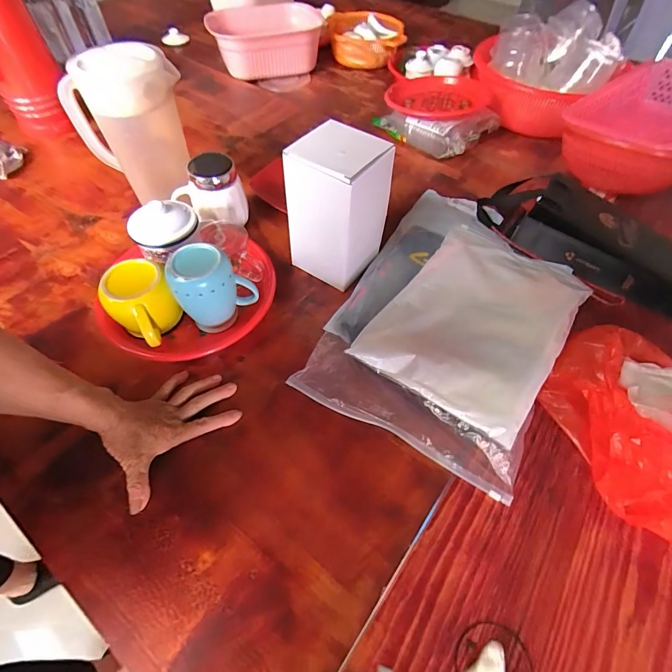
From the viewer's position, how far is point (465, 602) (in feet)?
1.245

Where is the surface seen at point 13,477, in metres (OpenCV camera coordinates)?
(-0.378, 0.166, 0.441)

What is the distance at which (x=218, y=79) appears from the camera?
1032 millimetres

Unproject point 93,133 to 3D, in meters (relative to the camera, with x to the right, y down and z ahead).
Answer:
(-0.395, -0.330, 0.612)

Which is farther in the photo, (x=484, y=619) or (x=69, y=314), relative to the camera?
(x=69, y=314)

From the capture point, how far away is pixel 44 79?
77.7cm

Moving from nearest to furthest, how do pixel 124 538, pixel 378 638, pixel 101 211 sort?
pixel 378 638, pixel 124 538, pixel 101 211

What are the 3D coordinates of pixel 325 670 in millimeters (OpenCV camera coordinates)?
(-10, 314, 352)

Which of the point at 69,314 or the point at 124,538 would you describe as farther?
the point at 69,314

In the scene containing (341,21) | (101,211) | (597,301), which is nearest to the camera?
(597,301)

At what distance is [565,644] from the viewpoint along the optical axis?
0.367 m

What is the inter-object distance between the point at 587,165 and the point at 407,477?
69.9 cm

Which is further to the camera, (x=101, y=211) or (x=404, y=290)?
(x=101, y=211)

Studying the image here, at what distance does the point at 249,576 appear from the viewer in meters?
0.391

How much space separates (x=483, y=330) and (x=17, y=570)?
0.987 m

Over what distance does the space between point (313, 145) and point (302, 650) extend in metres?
0.558

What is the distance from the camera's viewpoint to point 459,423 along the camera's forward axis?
1.549 feet

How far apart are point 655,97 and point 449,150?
1.516 feet

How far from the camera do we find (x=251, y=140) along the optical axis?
33.48 inches

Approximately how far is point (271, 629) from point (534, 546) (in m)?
0.290

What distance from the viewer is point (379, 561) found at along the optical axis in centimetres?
40.0

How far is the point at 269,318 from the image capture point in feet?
1.903

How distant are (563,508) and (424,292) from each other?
31.7 cm
